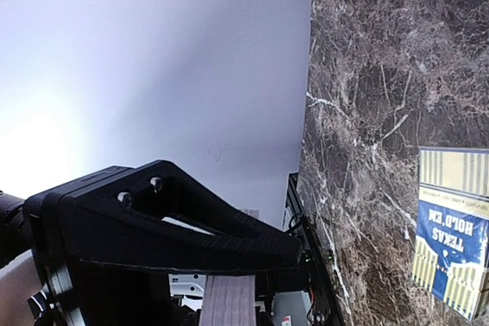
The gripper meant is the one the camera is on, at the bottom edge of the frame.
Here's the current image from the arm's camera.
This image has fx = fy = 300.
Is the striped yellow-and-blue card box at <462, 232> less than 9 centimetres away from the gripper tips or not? No.
